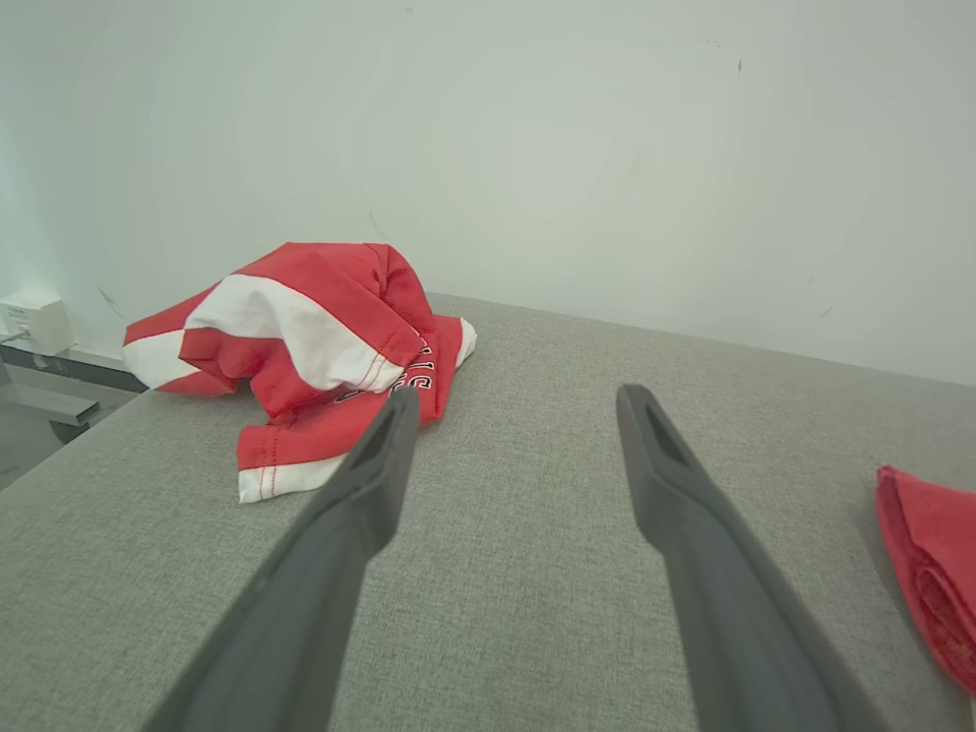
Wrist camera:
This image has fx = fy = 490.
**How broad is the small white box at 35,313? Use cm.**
9.2

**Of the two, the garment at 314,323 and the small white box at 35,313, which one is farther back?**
small white box

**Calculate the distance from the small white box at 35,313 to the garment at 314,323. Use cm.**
81.9

